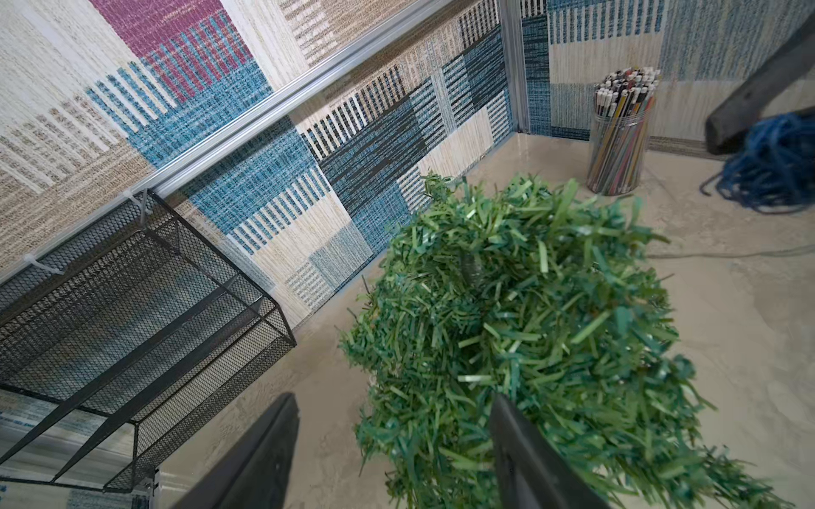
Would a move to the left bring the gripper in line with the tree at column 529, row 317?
No
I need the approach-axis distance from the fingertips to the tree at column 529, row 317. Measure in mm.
37
